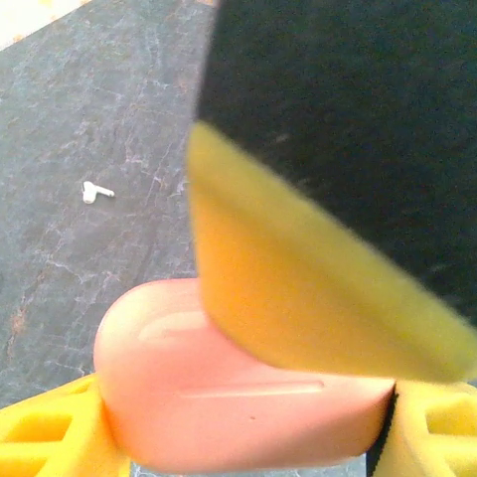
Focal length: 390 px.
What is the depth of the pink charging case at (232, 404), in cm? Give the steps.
True size ≈ 5.2 cm
Endpoints: (96, 334), (340, 461)
Apparent size = sqrt((340 - 96)^2 + (461 - 334)^2) = 275 px
Distance from the camera = focal length * true size / apparent size = 390 * 5.2 / 275 = 7.4 cm
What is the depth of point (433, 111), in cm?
3.1
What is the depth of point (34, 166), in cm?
43.5
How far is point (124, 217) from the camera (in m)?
0.401
